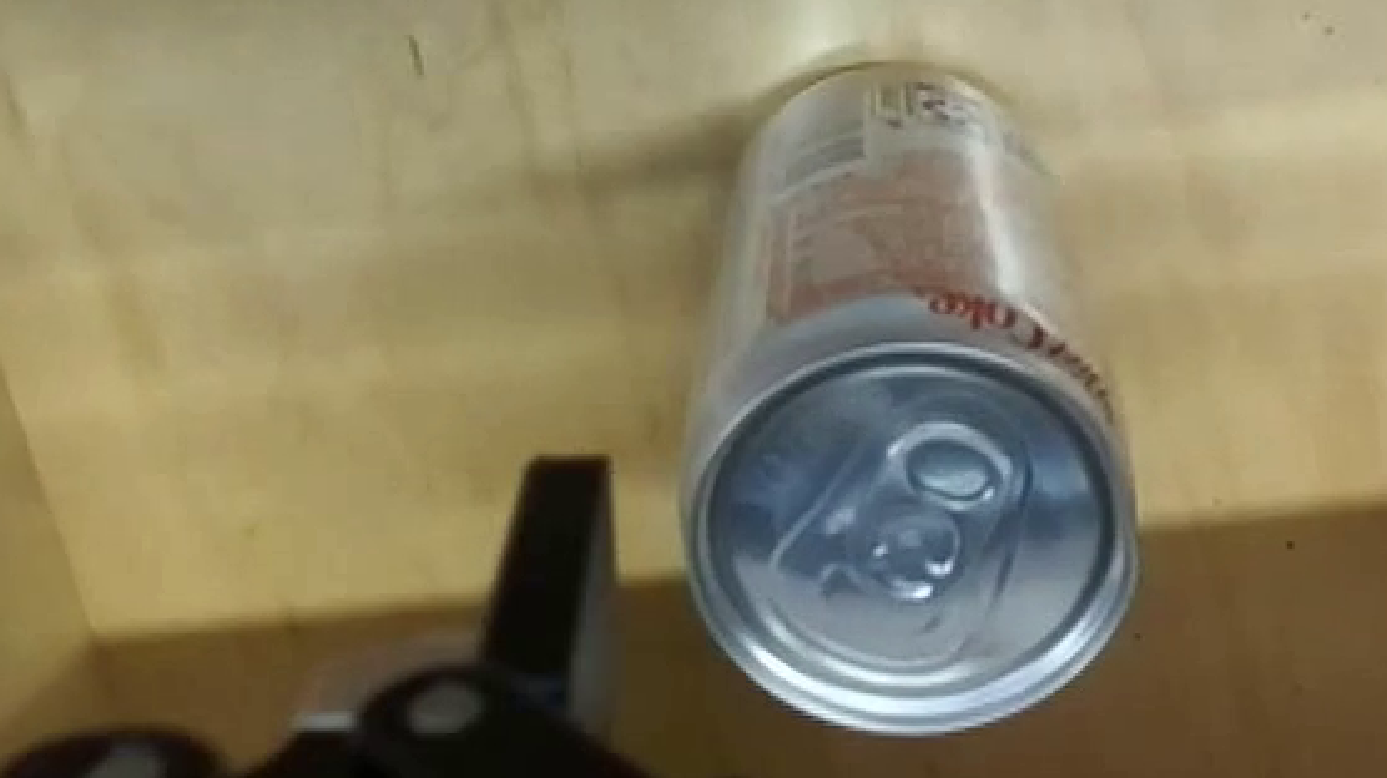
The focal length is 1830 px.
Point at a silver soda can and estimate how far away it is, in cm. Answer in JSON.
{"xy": [906, 480], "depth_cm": 21.4}
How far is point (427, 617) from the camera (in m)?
0.341
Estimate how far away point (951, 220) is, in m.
0.237
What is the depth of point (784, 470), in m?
0.213
